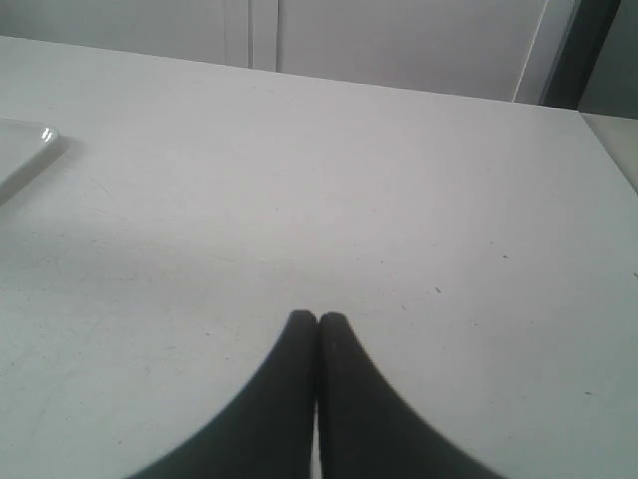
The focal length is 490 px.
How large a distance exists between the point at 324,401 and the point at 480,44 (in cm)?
107.0

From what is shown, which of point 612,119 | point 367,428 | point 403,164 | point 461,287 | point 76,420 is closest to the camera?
point 367,428

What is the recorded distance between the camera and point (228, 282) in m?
0.36

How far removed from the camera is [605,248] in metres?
0.43

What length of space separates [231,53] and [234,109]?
559 mm

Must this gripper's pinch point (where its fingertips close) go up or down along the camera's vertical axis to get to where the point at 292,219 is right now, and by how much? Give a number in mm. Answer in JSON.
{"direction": "up", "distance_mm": 31}

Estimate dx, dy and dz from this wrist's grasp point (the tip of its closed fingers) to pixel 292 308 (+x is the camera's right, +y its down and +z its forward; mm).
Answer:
(-17, 32, 224)

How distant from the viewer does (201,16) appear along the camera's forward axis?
106.4 cm

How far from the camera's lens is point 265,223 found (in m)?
0.42

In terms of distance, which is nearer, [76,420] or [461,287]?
[76,420]

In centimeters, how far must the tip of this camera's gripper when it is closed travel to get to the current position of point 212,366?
20.2

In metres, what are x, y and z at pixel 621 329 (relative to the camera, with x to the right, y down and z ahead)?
(0.217, 0.080, 0.355)

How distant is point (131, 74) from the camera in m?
0.66

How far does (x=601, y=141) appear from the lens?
608mm

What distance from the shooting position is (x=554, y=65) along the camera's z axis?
102.9cm

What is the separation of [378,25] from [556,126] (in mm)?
521

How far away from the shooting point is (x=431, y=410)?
0.952 feet

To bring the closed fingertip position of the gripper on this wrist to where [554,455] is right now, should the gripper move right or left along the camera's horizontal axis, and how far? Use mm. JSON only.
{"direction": "right", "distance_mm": 132}

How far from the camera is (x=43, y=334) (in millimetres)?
311

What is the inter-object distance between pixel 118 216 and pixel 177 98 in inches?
9.72

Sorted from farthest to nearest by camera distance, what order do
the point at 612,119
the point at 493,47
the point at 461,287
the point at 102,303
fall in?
1. the point at 493,47
2. the point at 612,119
3. the point at 461,287
4. the point at 102,303

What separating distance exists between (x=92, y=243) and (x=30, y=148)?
0.17 m

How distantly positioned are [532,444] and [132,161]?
0.41 metres

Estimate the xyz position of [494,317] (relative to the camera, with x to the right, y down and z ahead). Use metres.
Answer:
(0.127, 0.071, 0.354)

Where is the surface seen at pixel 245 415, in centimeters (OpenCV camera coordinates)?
(-1.1, 2.9, 7.3)

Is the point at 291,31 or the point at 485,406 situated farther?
the point at 291,31

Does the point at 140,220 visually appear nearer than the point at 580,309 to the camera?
No
